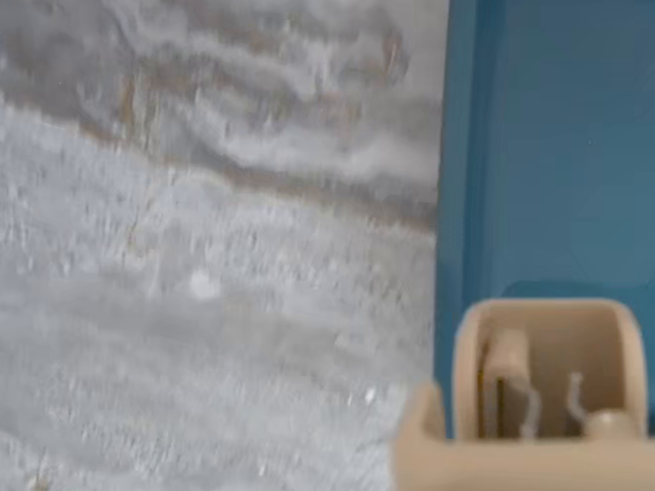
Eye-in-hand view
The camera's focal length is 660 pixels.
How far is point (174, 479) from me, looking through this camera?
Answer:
The camera is 26.3 centimeters from point (174, 479).
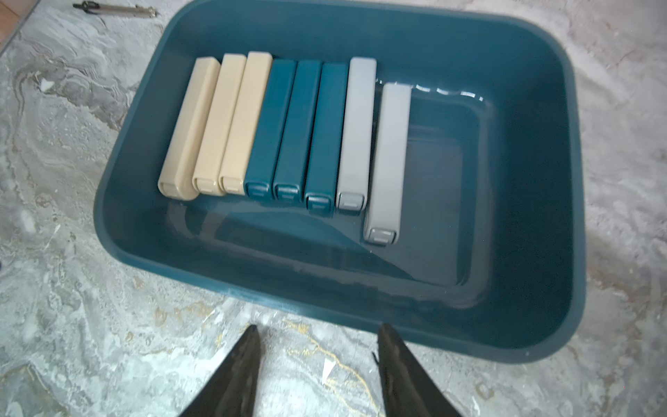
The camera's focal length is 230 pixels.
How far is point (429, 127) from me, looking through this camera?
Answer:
The camera is 24.4 centimeters from point (429, 127).
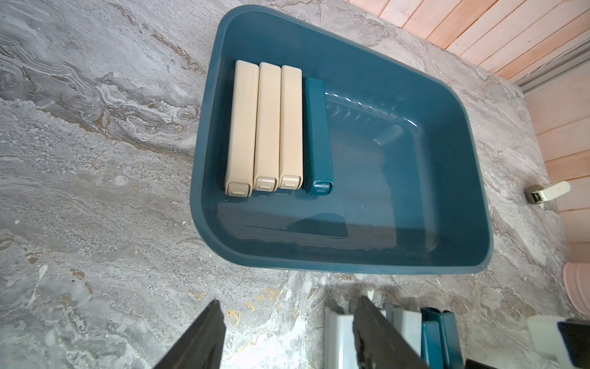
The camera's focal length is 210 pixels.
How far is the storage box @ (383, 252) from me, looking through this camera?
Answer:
The camera is 26.9 centimeters from the storage box @ (383, 252).
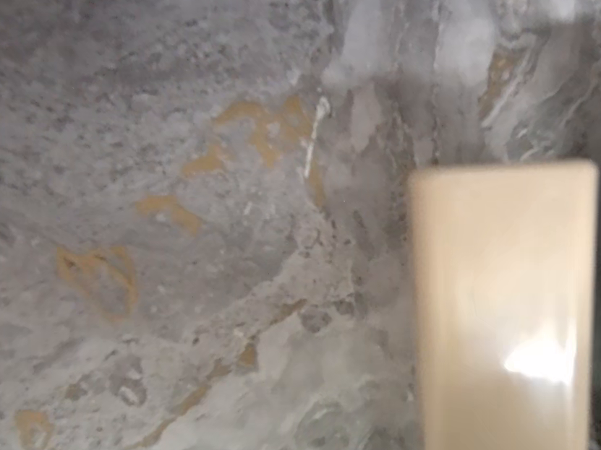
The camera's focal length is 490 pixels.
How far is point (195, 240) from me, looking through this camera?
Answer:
The camera is 10.6 centimeters from point (195, 240).
